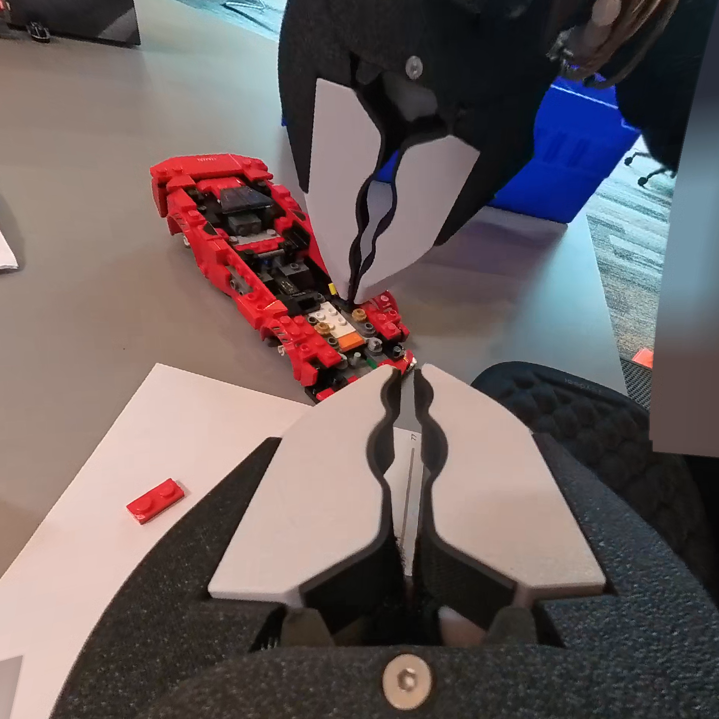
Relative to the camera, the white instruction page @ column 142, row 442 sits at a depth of 0.169 meters.
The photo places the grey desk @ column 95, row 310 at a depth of 0.212 meters.
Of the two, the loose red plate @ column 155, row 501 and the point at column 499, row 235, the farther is the point at column 499, row 235.
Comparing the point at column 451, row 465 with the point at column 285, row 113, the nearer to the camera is the point at column 451, row 465.
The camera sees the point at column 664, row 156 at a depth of 0.227 meters.
